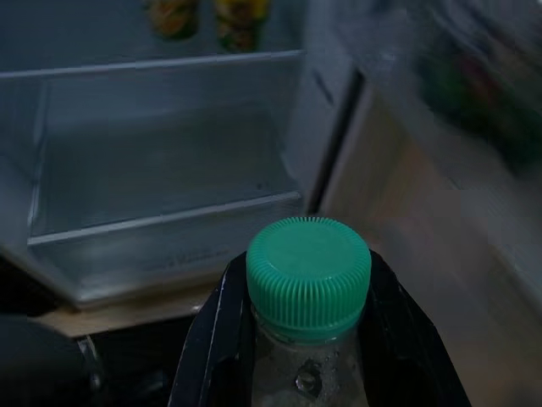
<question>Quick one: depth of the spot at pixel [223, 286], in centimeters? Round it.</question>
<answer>8 centimeters</answer>
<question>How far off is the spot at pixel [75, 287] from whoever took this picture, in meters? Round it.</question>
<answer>0.67 meters</answer>
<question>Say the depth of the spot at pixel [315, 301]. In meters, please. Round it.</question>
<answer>0.07 meters</answer>
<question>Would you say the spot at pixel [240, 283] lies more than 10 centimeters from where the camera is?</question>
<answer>Nope</answer>
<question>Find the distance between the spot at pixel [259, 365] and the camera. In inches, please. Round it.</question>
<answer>3 inches</answer>
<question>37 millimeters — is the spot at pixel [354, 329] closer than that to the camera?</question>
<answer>Nope</answer>
